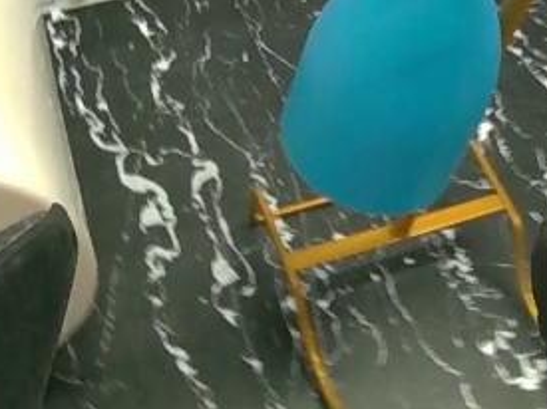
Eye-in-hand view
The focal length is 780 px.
Camera-to-point at column 182, row 205 range? Tell me briefly. I'd say 20.5 inches.
How far does the point at column 68, row 94 lie from the point of view of this shot? Tell me briefly. Somewhere near 22.0 inches.
I'd like to know which is nearer the camera: the point at column 199, row 288 or the point at column 496, row 139. Tell me briefly. Looks like the point at column 199, row 288.
